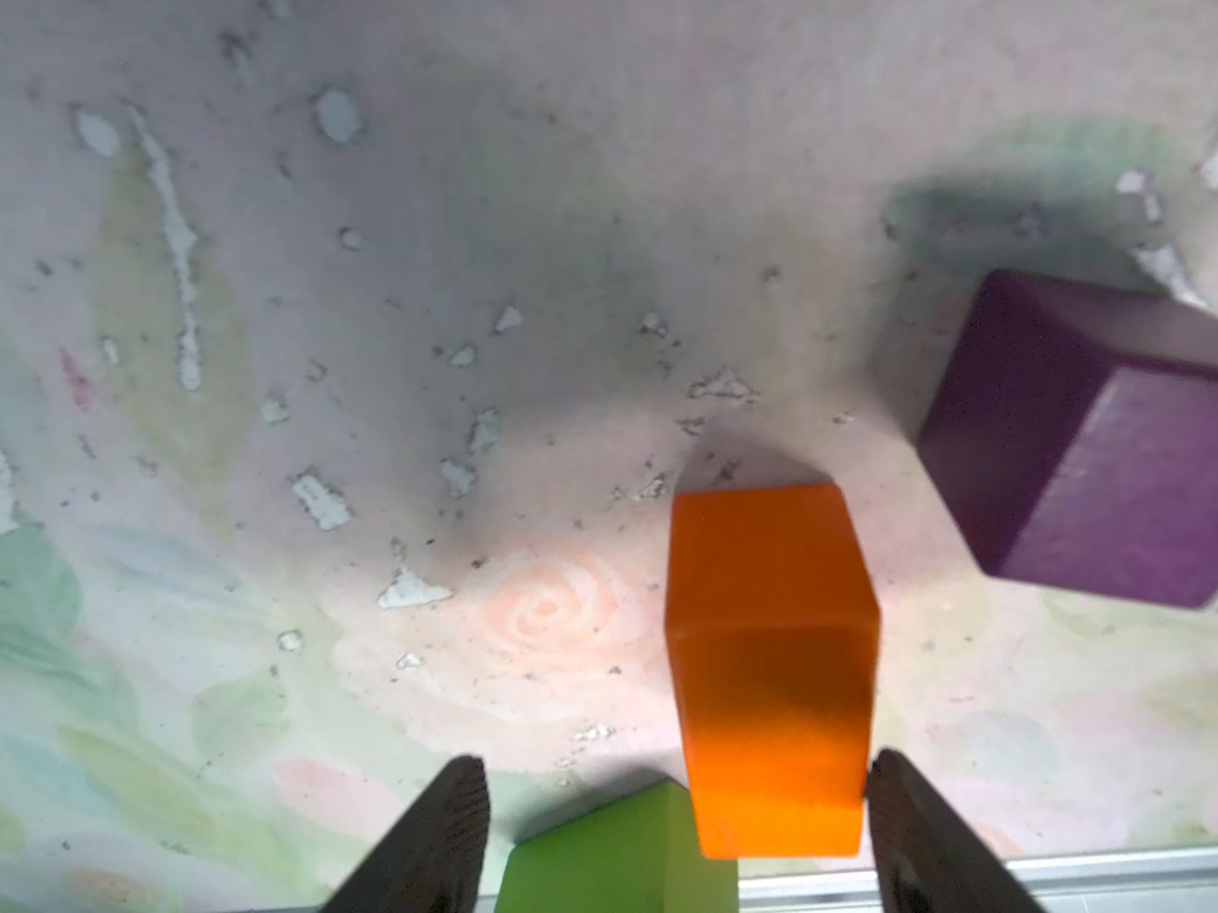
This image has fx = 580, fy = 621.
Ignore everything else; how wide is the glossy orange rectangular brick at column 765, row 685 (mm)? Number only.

28

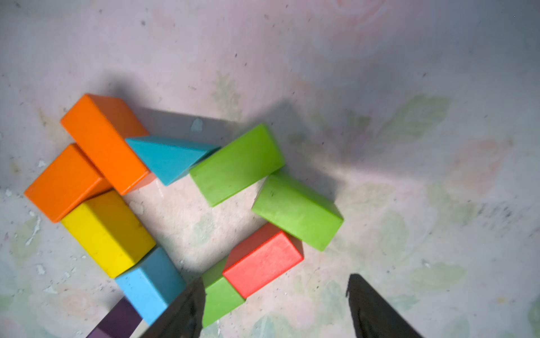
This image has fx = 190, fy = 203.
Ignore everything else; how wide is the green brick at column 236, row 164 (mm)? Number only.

29

